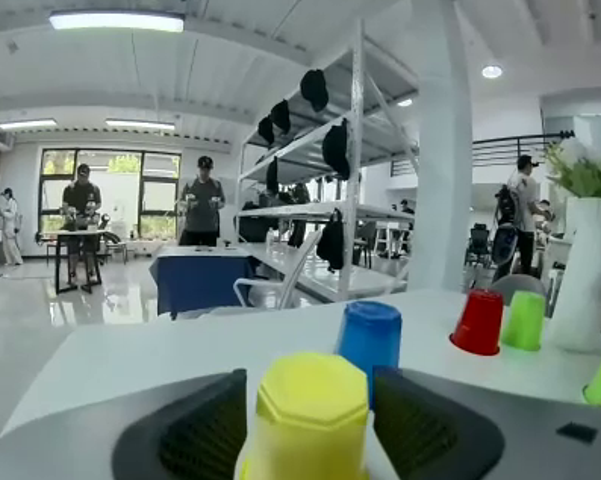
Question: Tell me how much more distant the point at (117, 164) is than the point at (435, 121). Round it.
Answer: ~299 cm

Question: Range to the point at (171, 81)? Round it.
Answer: ~273 cm

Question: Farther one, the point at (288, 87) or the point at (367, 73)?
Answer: the point at (288, 87)

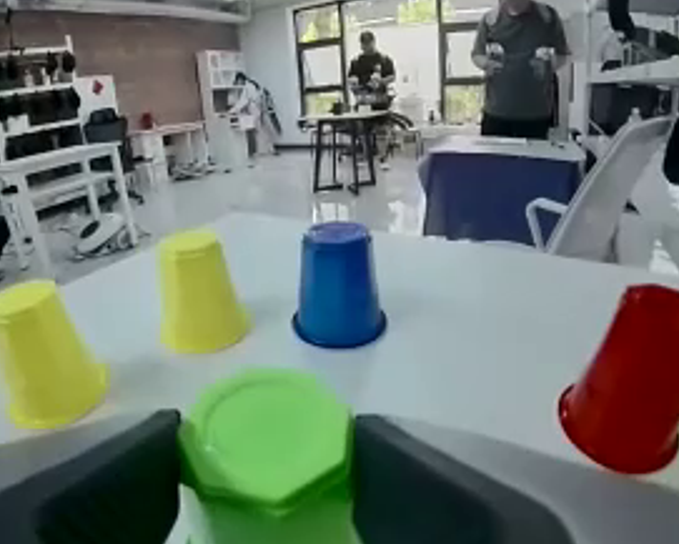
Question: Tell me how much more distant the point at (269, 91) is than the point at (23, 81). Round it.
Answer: ~270 cm

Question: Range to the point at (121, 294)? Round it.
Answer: ~35 cm

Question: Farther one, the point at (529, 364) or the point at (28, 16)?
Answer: the point at (28, 16)

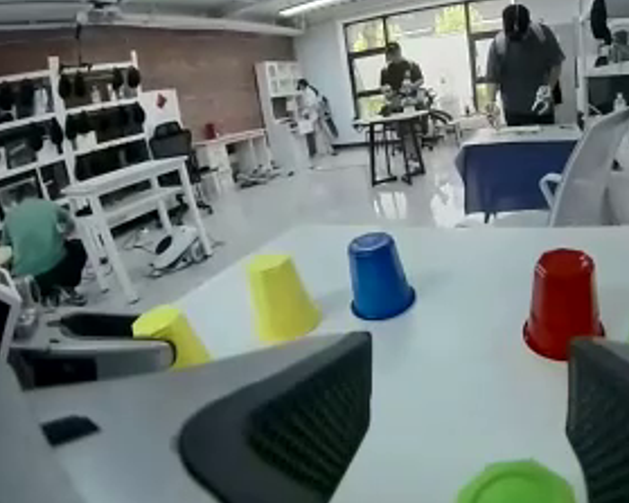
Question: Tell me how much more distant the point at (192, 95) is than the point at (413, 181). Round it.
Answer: ~142 cm

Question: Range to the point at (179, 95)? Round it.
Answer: ~491 cm

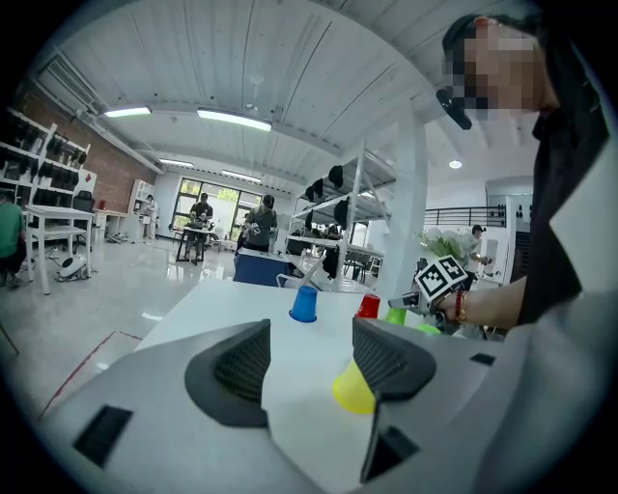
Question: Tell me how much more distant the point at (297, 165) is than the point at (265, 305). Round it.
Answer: ~315 cm

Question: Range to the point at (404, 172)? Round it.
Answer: ~117 cm

